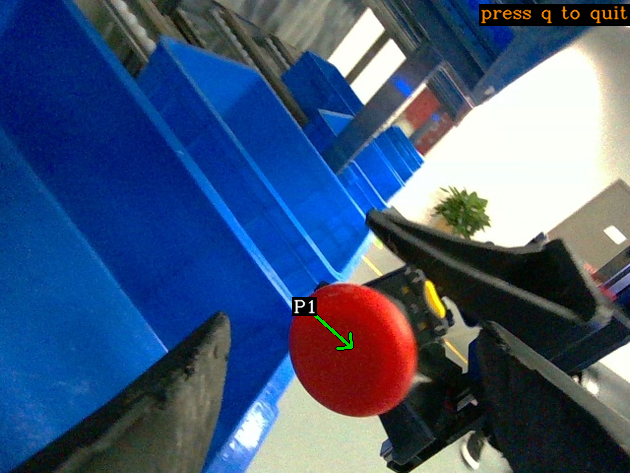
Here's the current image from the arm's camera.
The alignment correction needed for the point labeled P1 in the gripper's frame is 0.3 centimetres right and 2.1 centimetres down.
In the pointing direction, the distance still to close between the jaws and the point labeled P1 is 1.3 centimetres.
